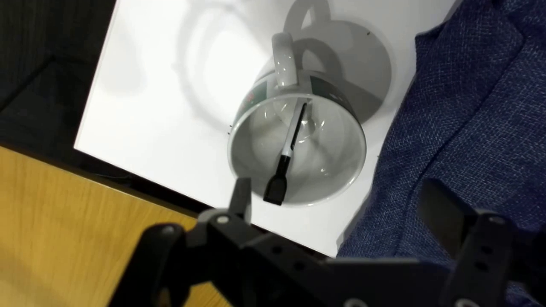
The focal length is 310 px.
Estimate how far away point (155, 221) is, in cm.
42.9
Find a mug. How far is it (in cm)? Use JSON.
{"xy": [326, 163], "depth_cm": 31.3}
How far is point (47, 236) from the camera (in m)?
0.450
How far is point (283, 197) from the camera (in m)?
0.282
